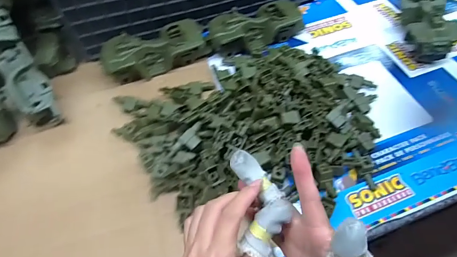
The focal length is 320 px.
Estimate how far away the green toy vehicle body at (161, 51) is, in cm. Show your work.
Opposite edges: (101, 64), (206, 40)
True size: about 18.9 cm
Apparent size = sqrt((206 - 101)^2 + (64 - 40)^2) = 108 px
Distance from the camera = focal length * true size / apparent size = 320 * 18.9 / 108 = 56.0 cm
